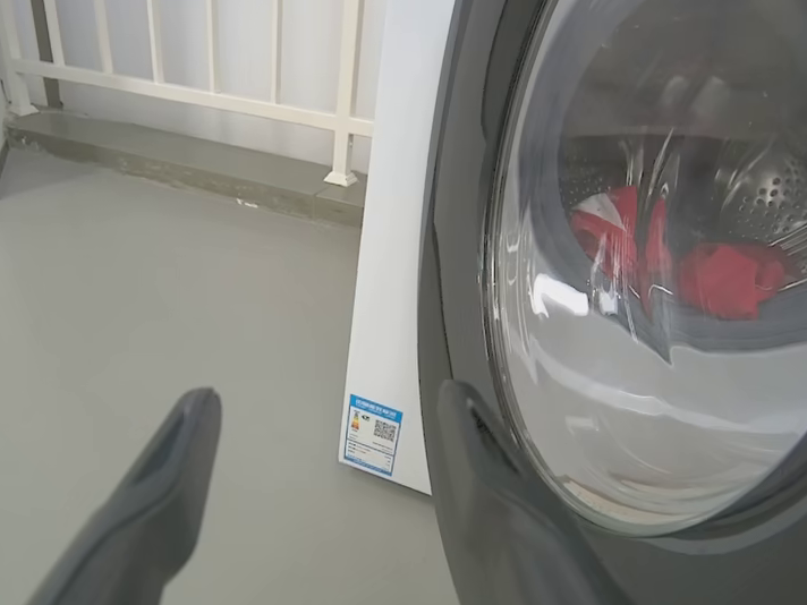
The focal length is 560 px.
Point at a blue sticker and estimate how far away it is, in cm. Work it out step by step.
Location: (375, 434)
Edges: (343, 431), (398, 441)
Span in the image = √((398 − 343)² + (441 − 431)²) = 56 px
Actual span ≈ 6.2 cm
Distance = focal length × actual span ÷ span in the image = 560 × 6.2 ÷ 56 = 62.0 cm
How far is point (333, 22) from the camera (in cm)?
114.2
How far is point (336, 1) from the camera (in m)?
1.119
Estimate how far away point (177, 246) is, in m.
1.124
